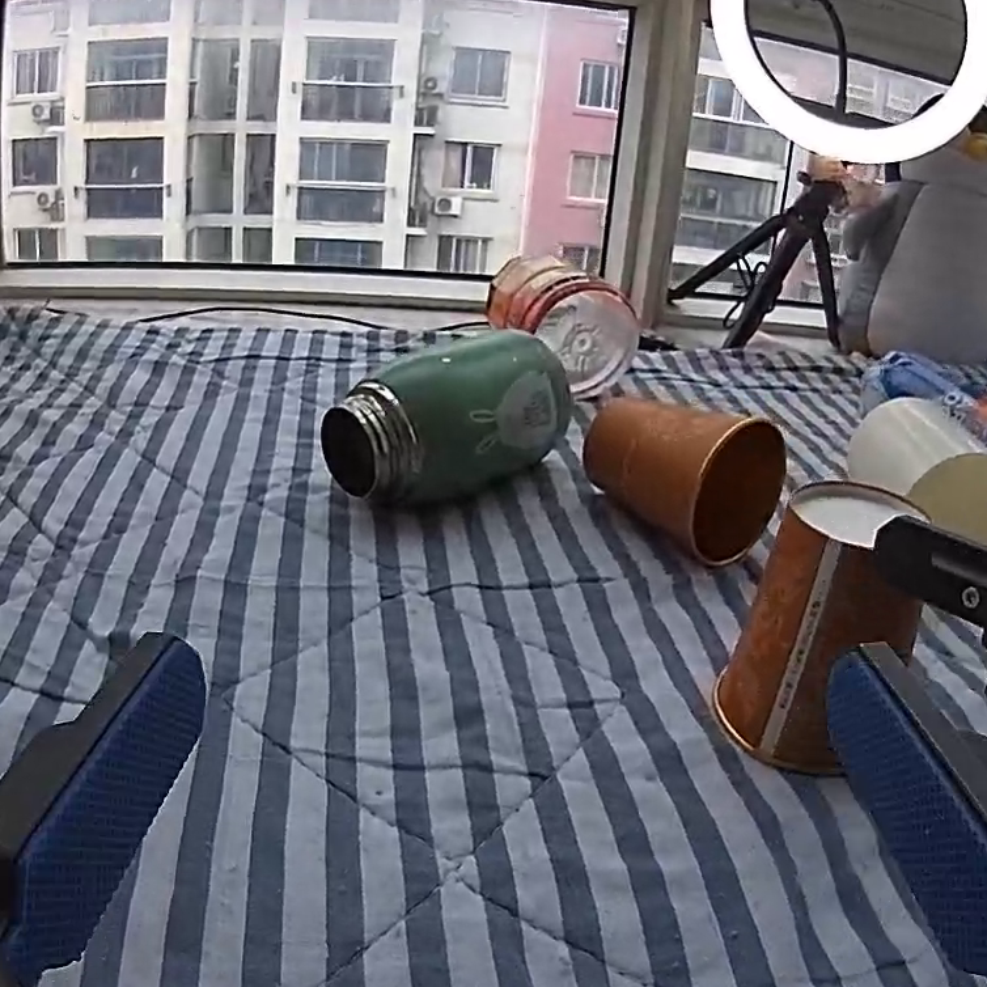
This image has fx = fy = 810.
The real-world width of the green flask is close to 75 mm.
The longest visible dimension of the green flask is 134 mm.
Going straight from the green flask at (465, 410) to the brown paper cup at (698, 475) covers 116 mm.
